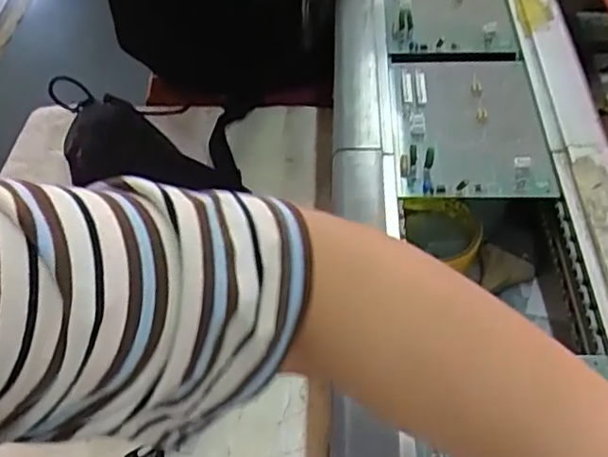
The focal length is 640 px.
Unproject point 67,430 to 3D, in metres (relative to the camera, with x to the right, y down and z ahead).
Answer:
(-0.099, 0.085, 0.268)

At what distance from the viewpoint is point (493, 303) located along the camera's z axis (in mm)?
266

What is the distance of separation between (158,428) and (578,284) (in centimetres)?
29.9

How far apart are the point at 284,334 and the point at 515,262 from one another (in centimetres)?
32.6

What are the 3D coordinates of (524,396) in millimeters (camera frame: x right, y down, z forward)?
(90, 68, 260)

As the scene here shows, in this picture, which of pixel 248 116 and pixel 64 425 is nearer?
pixel 64 425

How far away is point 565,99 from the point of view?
0.535m

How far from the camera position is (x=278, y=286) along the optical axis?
265 mm

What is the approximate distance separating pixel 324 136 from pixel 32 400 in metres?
0.708

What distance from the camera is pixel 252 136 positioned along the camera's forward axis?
2.972 feet

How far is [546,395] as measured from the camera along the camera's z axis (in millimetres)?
256

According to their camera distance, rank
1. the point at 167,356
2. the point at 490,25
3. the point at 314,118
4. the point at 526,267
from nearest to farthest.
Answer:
the point at 167,356 → the point at 526,267 → the point at 490,25 → the point at 314,118

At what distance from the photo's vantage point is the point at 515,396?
26.1 cm

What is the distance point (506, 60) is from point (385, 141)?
15.8 cm

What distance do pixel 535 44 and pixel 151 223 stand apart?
48.9 centimetres

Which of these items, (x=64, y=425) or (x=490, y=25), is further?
(x=490, y=25)

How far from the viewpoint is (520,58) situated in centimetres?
60.2

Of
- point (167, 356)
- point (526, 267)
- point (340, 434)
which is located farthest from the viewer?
point (526, 267)

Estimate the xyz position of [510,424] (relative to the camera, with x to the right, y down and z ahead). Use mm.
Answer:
(85, 81, 263)

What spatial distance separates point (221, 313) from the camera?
249 mm

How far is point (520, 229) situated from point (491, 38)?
19.0 centimetres

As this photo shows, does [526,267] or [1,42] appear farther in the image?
[1,42]

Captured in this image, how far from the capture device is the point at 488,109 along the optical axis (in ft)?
1.810
